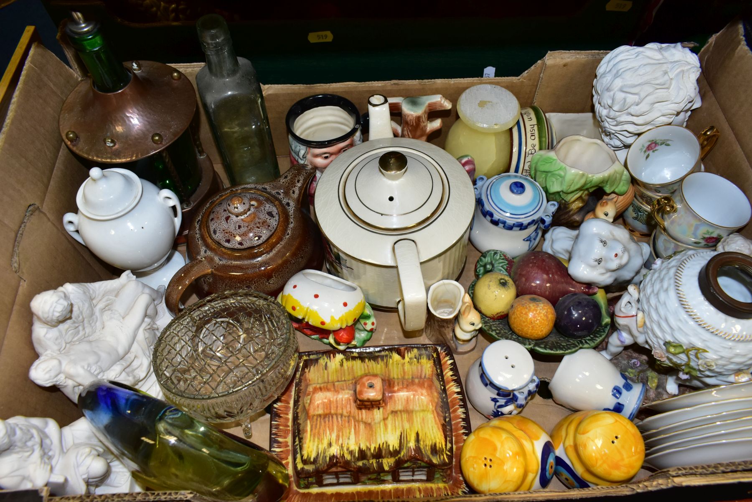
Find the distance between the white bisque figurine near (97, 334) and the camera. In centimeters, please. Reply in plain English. The white bisque figurine near (97, 334) sits about 64.5 cm away.
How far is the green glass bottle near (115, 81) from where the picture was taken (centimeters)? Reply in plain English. Somewhere near 67.3 cm.
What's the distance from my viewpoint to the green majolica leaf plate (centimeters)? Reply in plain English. Its depth is about 69.5 cm.
